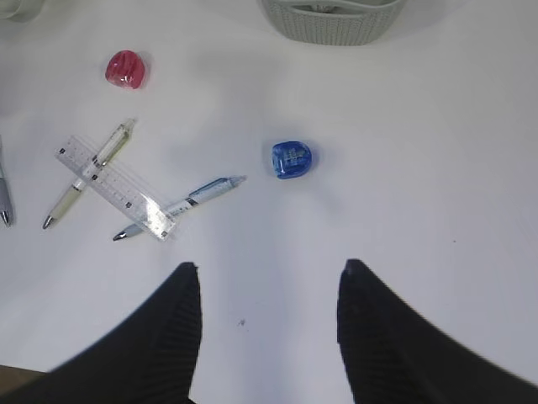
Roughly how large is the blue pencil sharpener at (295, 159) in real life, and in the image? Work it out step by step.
Physical span ≈ 4.1 cm
Endpoints: (271, 159), (312, 159)
Span in the image = 312 − 271 = 41 px
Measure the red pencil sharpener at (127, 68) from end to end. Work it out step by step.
Physical span ≈ 4.1 cm
Endpoints: (121, 86), (133, 51)
Span in the image = √((133 − 121)² + (86 − 51)²) = 37 px
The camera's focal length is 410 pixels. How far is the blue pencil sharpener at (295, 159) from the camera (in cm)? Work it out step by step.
Depth = focal length × physical span / span in the image = 410 × 4.1 / 41 = 41.0 cm
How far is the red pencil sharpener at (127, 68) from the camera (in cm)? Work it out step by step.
Depth = focal length × physical span / span in the image = 410 × 4.1 / 37 = 45.4 cm
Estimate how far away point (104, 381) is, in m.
0.065
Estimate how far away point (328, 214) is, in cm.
42.4
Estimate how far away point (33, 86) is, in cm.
48.7
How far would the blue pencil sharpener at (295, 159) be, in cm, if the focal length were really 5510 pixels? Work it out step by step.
Depth = focal length × physical span / span in the image = 5510 × 4.1 / 41 = 551.0 cm
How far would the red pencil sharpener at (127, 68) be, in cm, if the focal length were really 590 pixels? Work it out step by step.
Depth = focal length × physical span / span in the image = 590 × 4.1 / 37 = 65.4 cm
